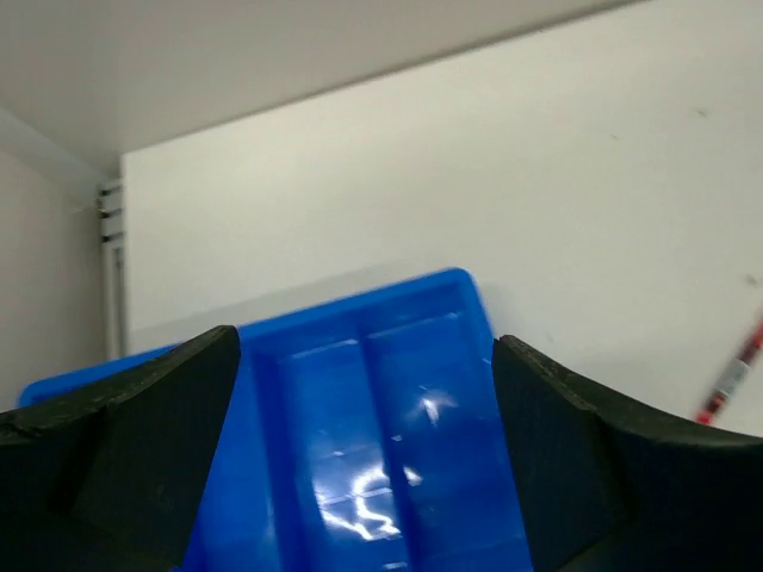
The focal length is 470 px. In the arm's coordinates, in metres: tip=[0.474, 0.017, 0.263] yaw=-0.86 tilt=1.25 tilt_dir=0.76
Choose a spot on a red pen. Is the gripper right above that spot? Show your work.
Red pen: pixel (737, 370)
Going straight down, the gripper lands at: (417, 419)
Error right in the picture ~ 0.244 m
Error up in the picture ~ 0.032 m
Picture right, in the arm's axes = (cos(yaw), sin(yaw)) = (cos(-0.86), sin(-0.86)) = (0.652, -0.758)
Picture up, in the arm's axes = (-sin(yaw), cos(yaw)) = (0.758, 0.652)
Move = error right * picture right + error up * picture up = 0.244 * (0.652, -0.758) + 0.032 * (0.758, 0.652) = (0.183, -0.164) m
New position = tip + move = (0.474, 0.017) + (0.183, -0.164) = (0.657, -0.147) m
Distance to move = sqrt(0.183**2 + (-0.164)**2) = 0.246 m
Lined up (within 0.02 m)? 0.246 >= 0.02, so no
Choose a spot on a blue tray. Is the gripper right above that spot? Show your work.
Blue tray: pixel (361, 458)
Going straight down, the gripper lands at: (417, 419)
Error right in the picture ~ -0.045 m
Error up in the picture ~ -0.030 m
Picture right, in the arm's axes = (cos(yaw), sin(yaw)) = (cos(-0.86), sin(-0.86)) = (0.652, -0.758)
Picture up, in the arm's axes = (-sin(yaw), cos(yaw)) = (0.758, 0.652)
Move = error right * picture right + error up * picture up = -0.045 * (0.652, -0.758) + (-0.030) * (0.758, 0.652) = (-0.052, 0.015) m
New position = tip + move = (0.474, 0.017) + (-0.052, 0.015) = (0.422, 0.032) m
Distance to move = sqrt((-0.052)**2 + 0.015**2) = 0.054 m
Lined up (within 0.02 m)? 0.054 >= 0.02, so no
